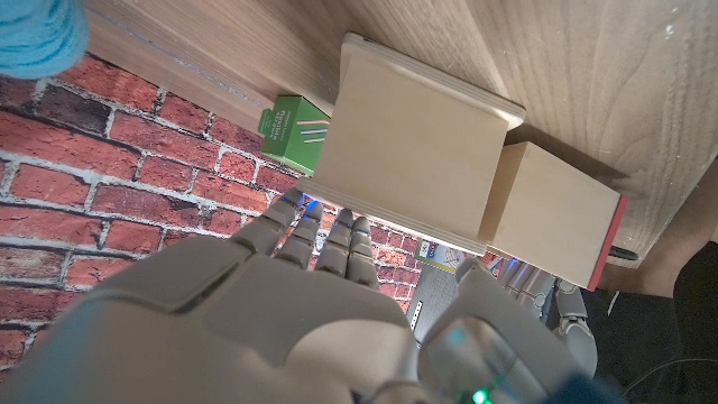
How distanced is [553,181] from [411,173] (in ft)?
0.45

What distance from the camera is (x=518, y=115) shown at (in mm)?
171

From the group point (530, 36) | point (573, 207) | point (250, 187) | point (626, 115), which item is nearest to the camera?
point (530, 36)

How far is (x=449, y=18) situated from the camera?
5.35 inches

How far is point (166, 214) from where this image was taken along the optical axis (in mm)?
578

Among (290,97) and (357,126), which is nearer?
(357,126)

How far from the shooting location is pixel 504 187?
208 millimetres

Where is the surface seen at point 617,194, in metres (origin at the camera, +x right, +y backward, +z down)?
(0.230, -0.225, -0.013)

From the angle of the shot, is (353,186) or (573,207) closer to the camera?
(353,186)

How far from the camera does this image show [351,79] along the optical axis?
6.20 inches

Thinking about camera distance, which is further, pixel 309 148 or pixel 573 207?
pixel 309 148

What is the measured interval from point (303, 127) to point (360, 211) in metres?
0.21

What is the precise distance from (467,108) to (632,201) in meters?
0.27

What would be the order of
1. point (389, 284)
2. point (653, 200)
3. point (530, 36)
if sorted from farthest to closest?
point (389, 284) → point (653, 200) → point (530, 36)

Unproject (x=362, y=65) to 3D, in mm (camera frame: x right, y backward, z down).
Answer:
(0, -159, -86)

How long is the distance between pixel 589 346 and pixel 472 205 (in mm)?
238

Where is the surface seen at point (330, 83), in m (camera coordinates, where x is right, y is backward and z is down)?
(-0.034, -0.256, -0.121)

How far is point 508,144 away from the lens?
0.807 feet

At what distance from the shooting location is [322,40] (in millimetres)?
192

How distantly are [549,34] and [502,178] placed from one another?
0.355 feet

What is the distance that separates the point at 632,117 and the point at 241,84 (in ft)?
1.33

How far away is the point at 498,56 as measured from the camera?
149 millimetres

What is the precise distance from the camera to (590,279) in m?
0.23
